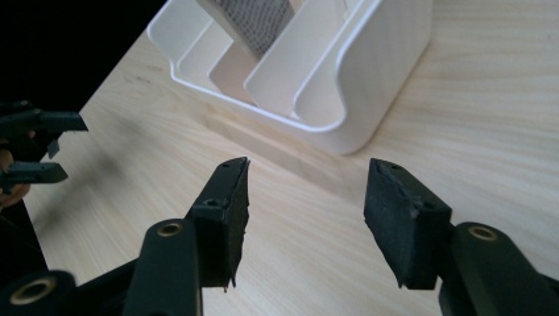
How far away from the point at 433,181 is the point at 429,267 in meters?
0.12

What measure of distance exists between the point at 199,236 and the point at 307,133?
126 millimetres

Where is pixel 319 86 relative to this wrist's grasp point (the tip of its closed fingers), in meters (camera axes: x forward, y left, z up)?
(0.078, -0.018, 0.054)

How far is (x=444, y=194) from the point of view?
0.17 m

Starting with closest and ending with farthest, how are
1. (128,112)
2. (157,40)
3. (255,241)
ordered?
(255,241)
(157,40)
(128,112)

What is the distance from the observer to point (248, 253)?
220mm

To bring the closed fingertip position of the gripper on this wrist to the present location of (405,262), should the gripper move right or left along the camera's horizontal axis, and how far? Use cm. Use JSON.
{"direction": "right", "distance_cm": 2.4}

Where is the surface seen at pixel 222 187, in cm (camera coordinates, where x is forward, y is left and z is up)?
(8.1, 1.6, -0.8)

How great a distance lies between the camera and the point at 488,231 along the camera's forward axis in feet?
0.22

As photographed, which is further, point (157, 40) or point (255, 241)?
point (157, 40)

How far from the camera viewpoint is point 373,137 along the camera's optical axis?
212 millimetres

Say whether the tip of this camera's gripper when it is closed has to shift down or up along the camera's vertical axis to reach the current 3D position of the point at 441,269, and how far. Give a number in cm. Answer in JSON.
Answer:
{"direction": "down", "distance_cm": 2.1}

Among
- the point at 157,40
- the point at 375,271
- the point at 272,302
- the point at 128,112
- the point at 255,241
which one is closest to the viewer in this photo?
the point at 375,271

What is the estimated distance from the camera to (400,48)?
0.18 metres

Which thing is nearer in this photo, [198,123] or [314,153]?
[314,153]

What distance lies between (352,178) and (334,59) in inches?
3.28

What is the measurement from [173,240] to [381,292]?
0.14 m

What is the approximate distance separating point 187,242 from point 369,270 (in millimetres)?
142

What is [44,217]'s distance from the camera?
0.41 meters

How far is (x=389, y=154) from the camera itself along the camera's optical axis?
0.20 m

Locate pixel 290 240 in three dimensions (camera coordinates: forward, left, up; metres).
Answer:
(0.208, -0.008, -0.060)

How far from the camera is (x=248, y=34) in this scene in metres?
0.20

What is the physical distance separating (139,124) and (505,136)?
1.306ft

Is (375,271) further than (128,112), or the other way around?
(128,112)

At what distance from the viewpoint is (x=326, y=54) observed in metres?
0.18

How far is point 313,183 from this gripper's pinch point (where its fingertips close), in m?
0.11

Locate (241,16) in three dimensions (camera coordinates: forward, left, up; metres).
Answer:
(0.197, 0.026, 0.098)
